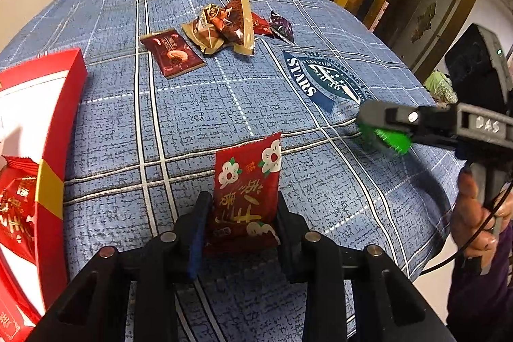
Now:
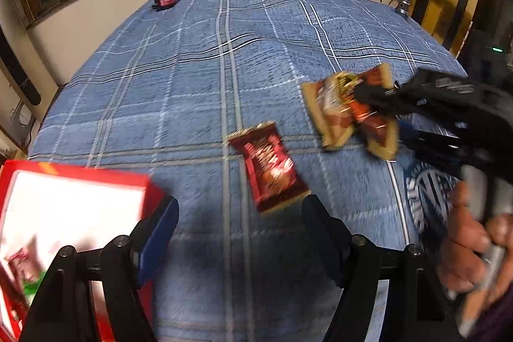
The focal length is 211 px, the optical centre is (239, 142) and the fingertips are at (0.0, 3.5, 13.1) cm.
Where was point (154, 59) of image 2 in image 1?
[83, 15]
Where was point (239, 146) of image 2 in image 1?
[148, 44]
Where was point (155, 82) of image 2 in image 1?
[83, 26]
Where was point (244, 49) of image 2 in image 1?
out of view
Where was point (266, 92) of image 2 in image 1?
[170, 21]
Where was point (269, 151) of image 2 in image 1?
[171, 41]
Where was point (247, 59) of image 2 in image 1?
[157, 4]
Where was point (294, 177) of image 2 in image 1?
[192, 54]
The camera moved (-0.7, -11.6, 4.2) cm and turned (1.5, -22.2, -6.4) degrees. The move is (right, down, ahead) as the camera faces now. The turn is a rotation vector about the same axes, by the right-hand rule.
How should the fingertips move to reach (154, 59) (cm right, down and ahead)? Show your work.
In image 1: (83, 15)
Lens distortion: too large to triangulate
Estimated depth: about 29.0 cm
Right of the camera: about -13.2 cm
Down from the camera: about -12.9 cm
Offset = (right, down, depth) - fingertips = (-13.2, -12.9, 29.0) - (0.0, 3.5, 13.1) = (-13.2, -16.4, 15.9) cm
Is that point where the fingertips would close? no
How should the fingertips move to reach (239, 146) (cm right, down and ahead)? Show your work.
In image 1: (148, 44)
Lens distortion: too large to triangulate
Estimated depth: about 18.1 cm
Right of the camera = (x - centre x) * depth / focal length = (239 - 239) * 18.1 / 211 = 0.0 cm
Down from the camera = (y - centre y) * depth / focal length = (146 - 142) * 18.1 / 211 = 0.3 cm
Offset = (right, down, depth) - fingertips = (0.0, 0.3, 18.1) - (0.0, 3.5, 13.1) = (0.0, -3.2, 5.0) cm
Is that point where the fingertips would close? no
